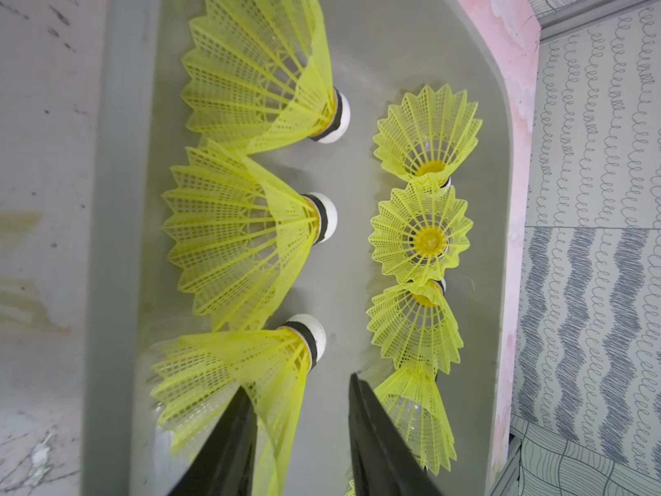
The shuttlecock at (421, 224) lies ahead of the gripper tips, along the gripper axis, by 5.6 inches.
The sideways correction needed to align the end effector with the shuttlecock at (421, 224) is 3.7 inches right.
